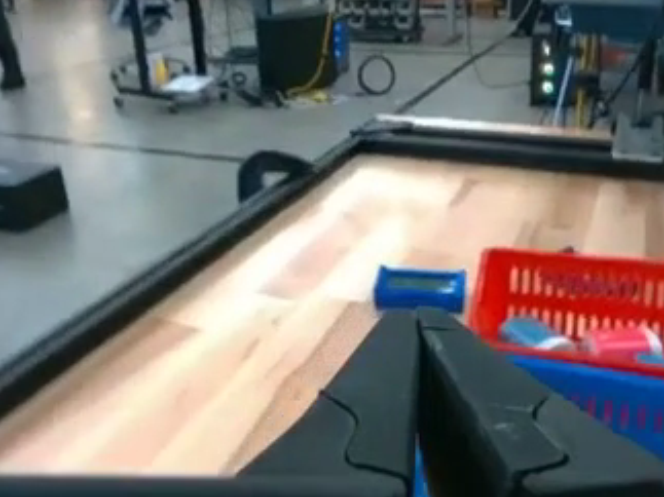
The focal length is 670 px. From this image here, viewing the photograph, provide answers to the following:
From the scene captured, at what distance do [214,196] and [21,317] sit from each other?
1.13 m

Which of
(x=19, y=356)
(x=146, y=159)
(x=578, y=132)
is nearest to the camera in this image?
(x=19, y=356)

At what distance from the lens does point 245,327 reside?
45.0cm

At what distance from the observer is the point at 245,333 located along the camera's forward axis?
1.451 ft

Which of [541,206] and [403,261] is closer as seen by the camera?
[403,261]

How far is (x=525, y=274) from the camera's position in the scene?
0.40m

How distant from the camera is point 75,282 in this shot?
7.846 feet

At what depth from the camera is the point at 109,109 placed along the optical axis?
4658 millimetres

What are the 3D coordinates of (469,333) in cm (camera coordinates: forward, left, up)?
(9.4, -1.9, -1.2)

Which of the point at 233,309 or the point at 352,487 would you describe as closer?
the point at 352,487

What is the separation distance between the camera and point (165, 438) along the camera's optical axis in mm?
355

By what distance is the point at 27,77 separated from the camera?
17.864 feet

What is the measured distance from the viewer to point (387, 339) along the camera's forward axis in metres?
0.09

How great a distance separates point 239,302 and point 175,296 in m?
0.05

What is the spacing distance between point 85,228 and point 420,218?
98.50 inches

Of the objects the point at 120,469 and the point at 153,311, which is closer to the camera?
the point at 120,469

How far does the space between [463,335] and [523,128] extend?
75.7cm

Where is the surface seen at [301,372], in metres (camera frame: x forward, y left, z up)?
(0.401, 0.018, -0.074)

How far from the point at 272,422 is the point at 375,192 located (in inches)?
13.67

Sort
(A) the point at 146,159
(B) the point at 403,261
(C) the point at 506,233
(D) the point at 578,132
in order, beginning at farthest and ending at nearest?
(A) the point at 146,159 > (D) the point at 578,132 > (C) the point at 506,233 > (B) the point at 403,261

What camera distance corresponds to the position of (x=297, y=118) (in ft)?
13.84

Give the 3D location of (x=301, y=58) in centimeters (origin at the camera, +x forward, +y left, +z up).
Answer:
(453.8, 20.9, 131.0)
